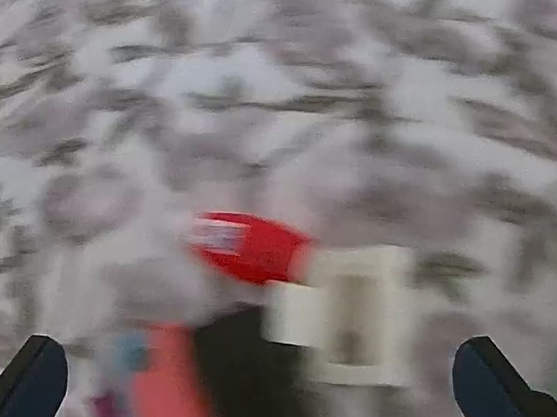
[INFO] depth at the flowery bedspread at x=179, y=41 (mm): 281
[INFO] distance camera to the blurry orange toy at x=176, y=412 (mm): 179
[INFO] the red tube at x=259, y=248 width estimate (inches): 1.1
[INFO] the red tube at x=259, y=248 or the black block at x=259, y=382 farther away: red tube
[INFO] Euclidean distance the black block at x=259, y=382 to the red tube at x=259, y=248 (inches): 2.3
